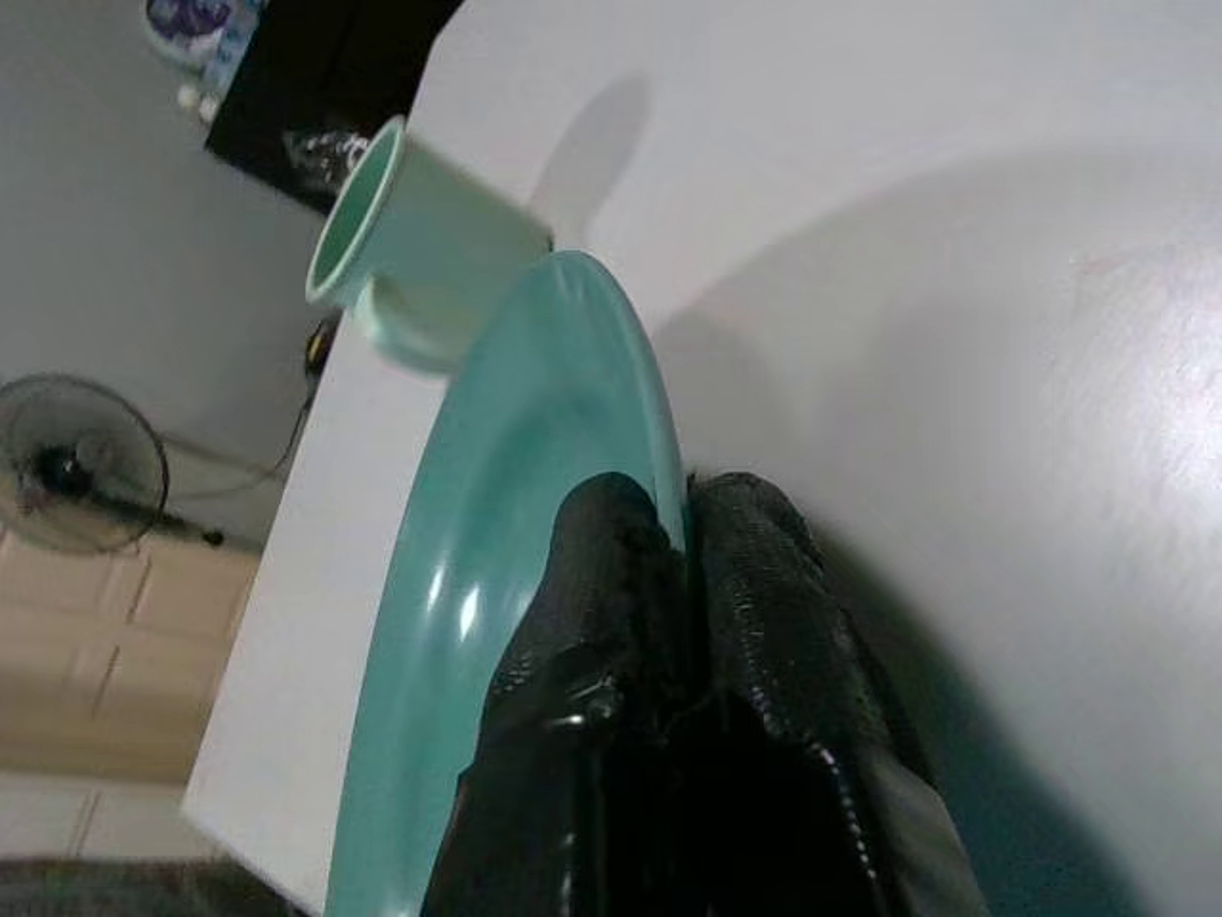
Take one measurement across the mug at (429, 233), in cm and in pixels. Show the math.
Actual size ~ 7.6 cm
Endpoints: (359, 325), (471, 180)
Apparent size = sqrt((471 - 359)**2 + (325 - 180)**2) = 183 px
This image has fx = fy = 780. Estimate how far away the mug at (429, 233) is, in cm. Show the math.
Distance = focal length * actual size / apparent size = 780 * 7.6 / 183 = 32.4 cm
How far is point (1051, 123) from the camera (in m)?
0.16
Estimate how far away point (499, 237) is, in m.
0.33
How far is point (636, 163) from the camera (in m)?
0.31
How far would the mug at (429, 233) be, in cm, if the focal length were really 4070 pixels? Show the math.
Distance = focal length * actual size / apparent size = 4070 * 7.6 / 183 = 169.0 cm
